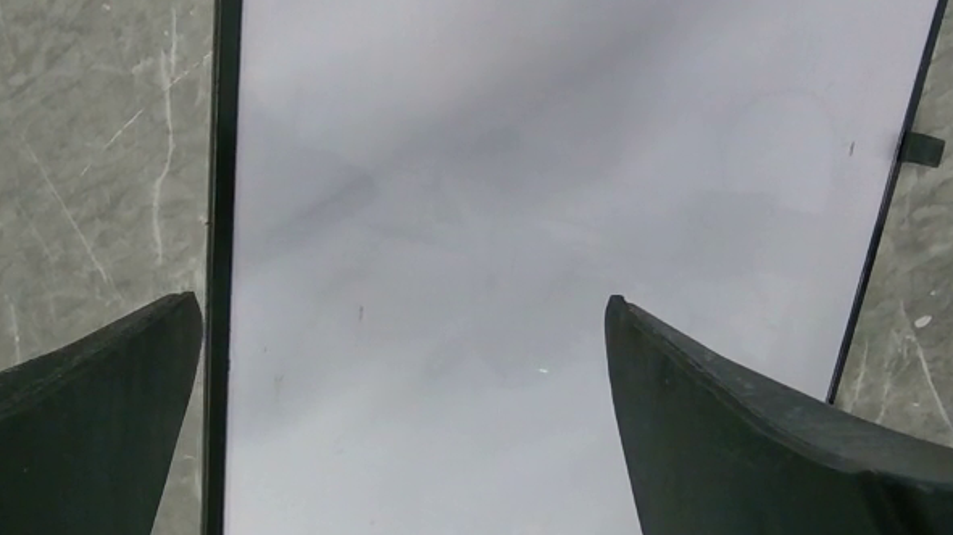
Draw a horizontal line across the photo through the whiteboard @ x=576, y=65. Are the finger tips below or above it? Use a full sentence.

In the photo, the finger tips are below the whiteboard @ x=576, y=65.

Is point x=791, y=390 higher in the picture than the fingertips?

Nope.

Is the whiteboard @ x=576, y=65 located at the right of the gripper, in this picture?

Yep

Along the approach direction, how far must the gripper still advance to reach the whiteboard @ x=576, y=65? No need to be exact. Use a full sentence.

The gripper's remaining advance to be level with the whiteboard @ x=576, y=65 is 9 centimeters.

